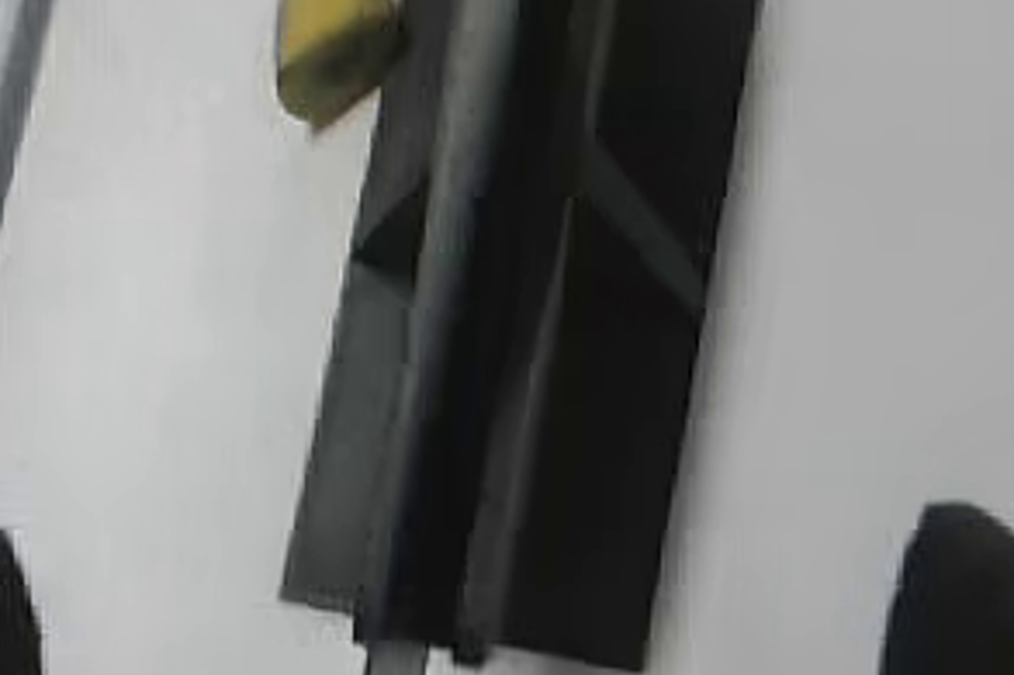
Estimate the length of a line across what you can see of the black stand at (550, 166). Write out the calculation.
Physical size ≈ 7.8 cm
Edges: (374, 136), (725, 196)
Apparent size = √((725 − 374)² + (196 − 136)²) = 356 px
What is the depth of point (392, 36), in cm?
37.1
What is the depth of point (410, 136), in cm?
37.3
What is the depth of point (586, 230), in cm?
28.9
